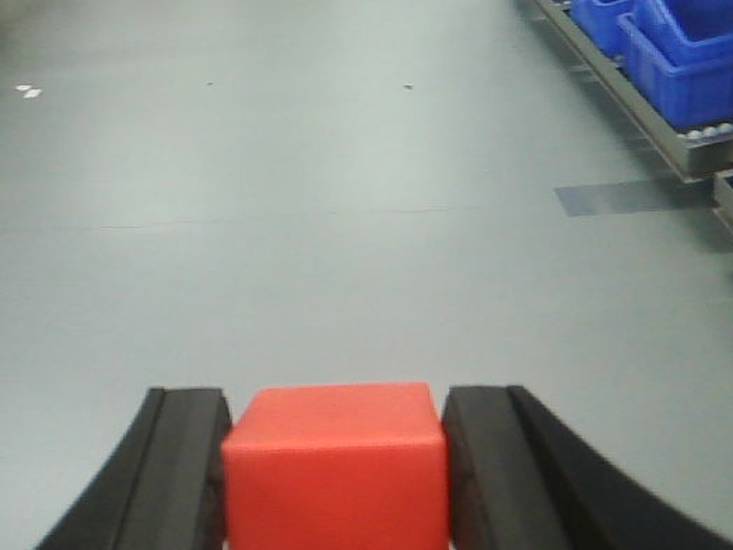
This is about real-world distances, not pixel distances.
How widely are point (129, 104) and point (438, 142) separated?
1119mm

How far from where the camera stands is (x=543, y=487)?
9.6cm

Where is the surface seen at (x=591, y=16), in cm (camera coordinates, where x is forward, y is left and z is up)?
(193.2, -61.5, 71.2)

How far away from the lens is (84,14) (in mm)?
3167

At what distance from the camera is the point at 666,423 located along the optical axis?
1.277 m

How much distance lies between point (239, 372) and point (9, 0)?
2.958 m

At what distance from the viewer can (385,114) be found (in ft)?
7.275

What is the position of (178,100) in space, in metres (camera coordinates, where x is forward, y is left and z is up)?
(2.403, 0.658, 0.614)

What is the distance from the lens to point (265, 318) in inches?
60.44

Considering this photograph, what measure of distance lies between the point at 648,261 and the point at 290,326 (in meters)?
0.815

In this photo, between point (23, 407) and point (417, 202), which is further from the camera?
point (417, 202)

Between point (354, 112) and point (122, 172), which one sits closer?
point (122, 172)

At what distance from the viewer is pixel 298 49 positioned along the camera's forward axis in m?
2.665

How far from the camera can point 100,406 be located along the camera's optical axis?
4.506 feet

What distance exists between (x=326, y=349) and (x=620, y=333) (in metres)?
0.593

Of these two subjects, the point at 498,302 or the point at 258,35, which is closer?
the point at 498,302

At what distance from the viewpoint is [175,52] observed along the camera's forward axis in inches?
107.90
